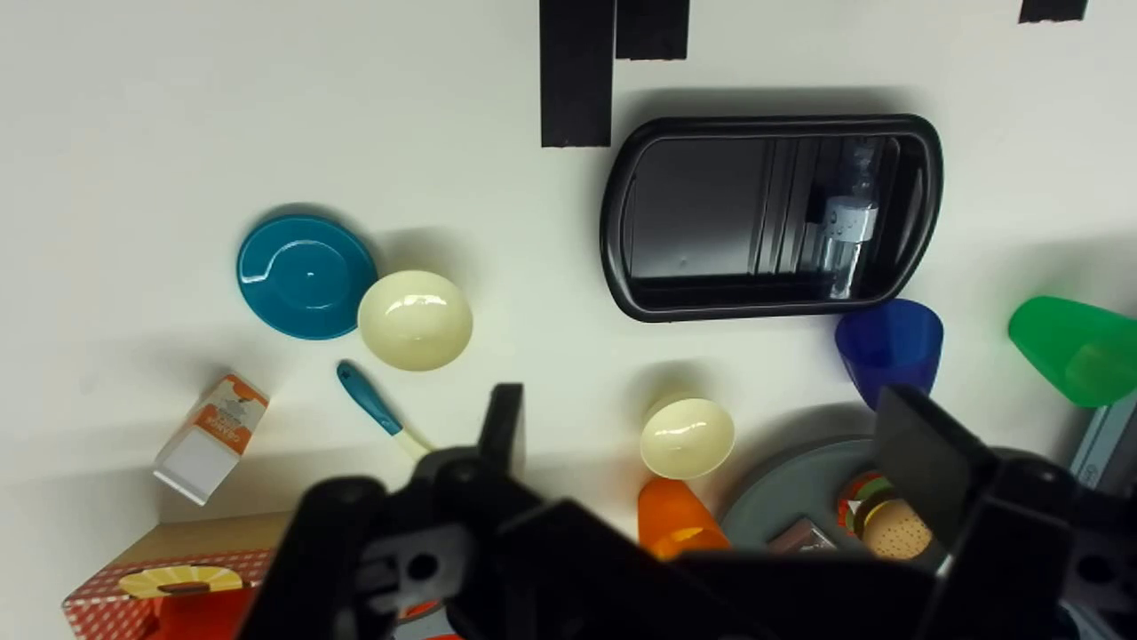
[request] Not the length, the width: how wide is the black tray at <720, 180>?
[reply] The breadth of the black tray at <720, 180> is about 15.1 centimetres.
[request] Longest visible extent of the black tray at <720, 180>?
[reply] Judging from the image, the black tray at <720, 180> is about 25.6 centimetres long.
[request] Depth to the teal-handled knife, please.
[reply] In this image, the depth of the teal-handled knife is roughly 51.8 centimetres.
